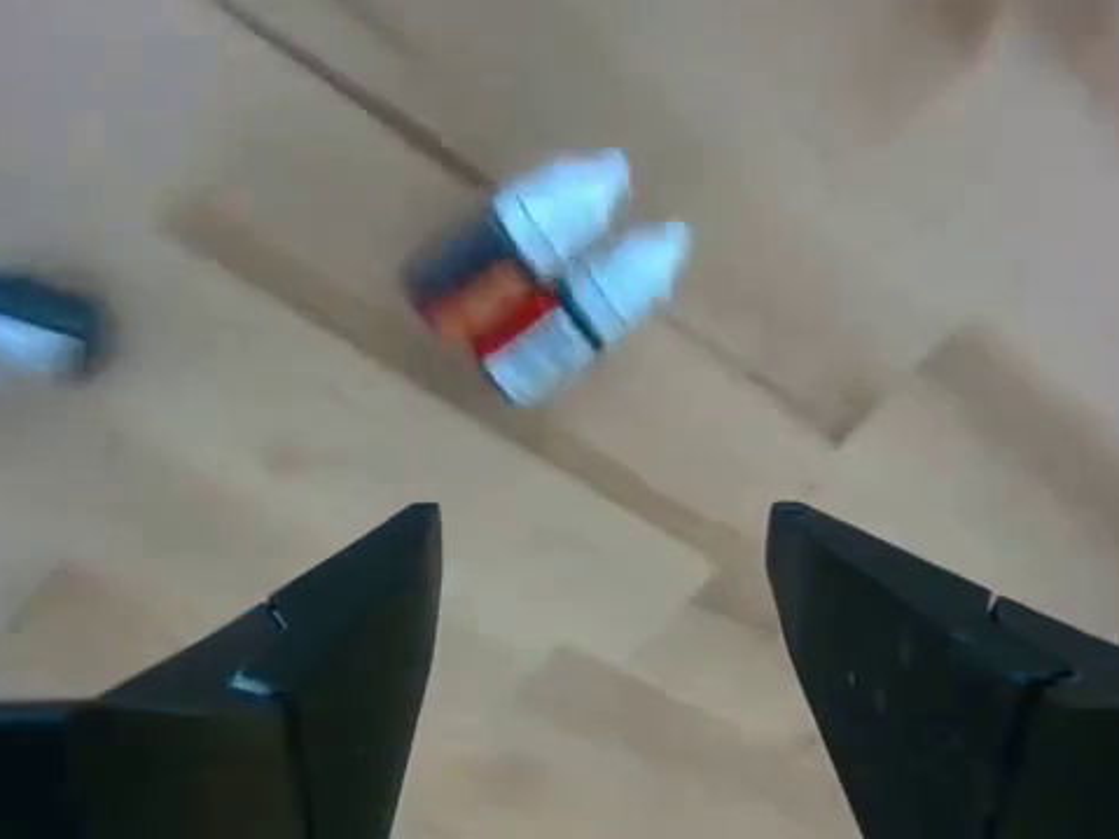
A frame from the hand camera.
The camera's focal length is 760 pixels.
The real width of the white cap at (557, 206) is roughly 1.8 centimetres.
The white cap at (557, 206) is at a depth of 15.4 centimetres.
